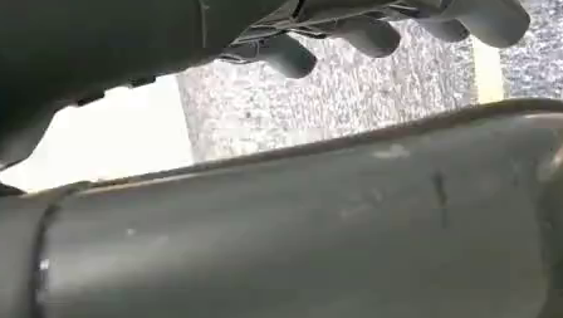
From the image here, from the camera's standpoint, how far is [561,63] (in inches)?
22.25

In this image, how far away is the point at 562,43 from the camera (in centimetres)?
55.9

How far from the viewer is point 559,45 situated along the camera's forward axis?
56.3cm

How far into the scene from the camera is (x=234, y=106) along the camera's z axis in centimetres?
96.8

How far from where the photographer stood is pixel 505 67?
62.7cm

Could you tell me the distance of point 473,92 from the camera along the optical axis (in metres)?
0.639
